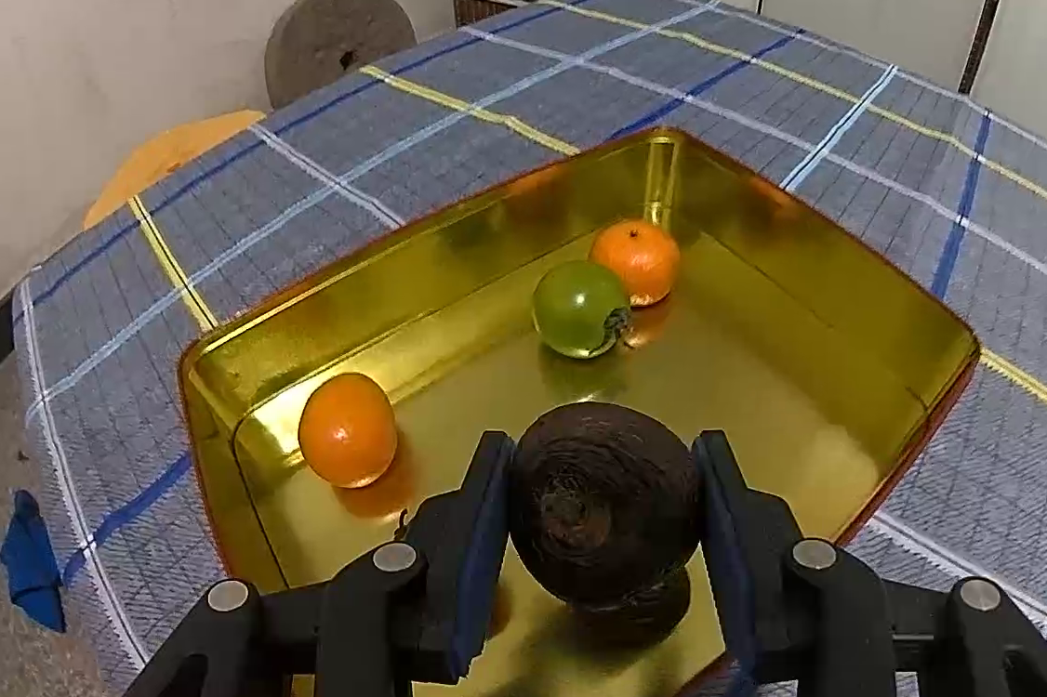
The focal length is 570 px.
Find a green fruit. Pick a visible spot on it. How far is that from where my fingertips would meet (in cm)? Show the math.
Where the fingertips would meet: pixel (608, 458), depth ≈ 12.9 cm
Green fruit: pixel (583, 312), depth ≈ 21.2 cm
Forward = object depth - fingertip depth = 21.2 - 12.9 = 8.3 cm
Right of the fingertips ≈ -0.8 cm
Down from the fingertips ≈ -3.2 cm
Distance = √(forward² + right² + down²) = √(8.3² + (-0.8)² + (-3.2)²) = 8.9 cm
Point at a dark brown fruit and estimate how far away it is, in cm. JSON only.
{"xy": [603, 489], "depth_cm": 10.3}
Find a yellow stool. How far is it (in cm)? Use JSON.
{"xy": [165, 153], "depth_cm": 66.8}
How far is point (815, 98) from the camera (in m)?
0.41
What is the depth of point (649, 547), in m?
0.10
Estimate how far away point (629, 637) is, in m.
0.16
